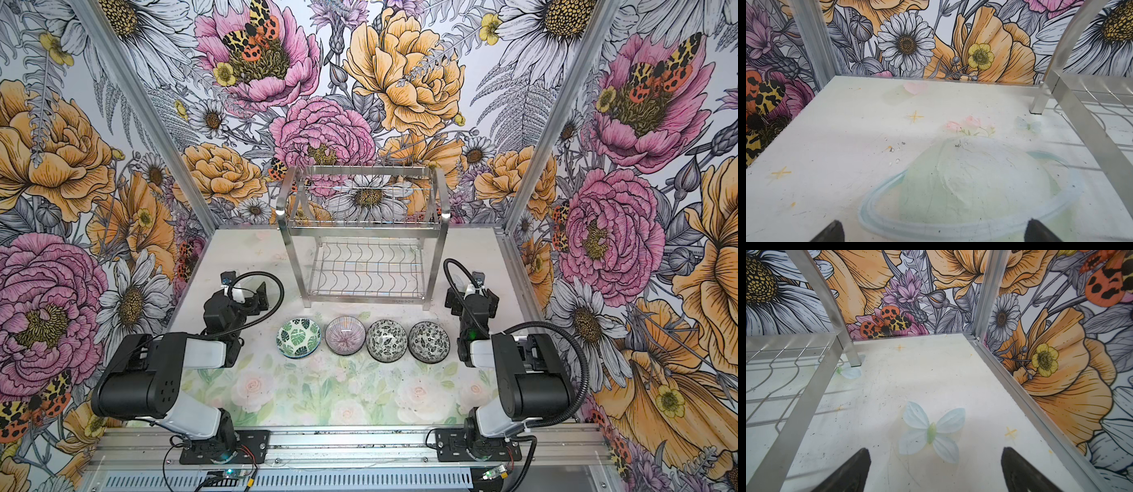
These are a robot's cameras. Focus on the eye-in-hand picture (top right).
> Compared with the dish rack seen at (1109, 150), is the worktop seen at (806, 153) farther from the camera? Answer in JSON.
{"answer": true}
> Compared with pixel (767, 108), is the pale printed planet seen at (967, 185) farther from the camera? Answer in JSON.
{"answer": false}
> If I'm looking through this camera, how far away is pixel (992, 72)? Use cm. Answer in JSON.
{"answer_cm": 45.5}
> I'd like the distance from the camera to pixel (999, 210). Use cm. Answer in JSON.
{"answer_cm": 21.1}
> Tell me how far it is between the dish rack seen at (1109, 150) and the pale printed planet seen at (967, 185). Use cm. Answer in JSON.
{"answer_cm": 15.2}
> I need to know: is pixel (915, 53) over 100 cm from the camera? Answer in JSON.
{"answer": false}
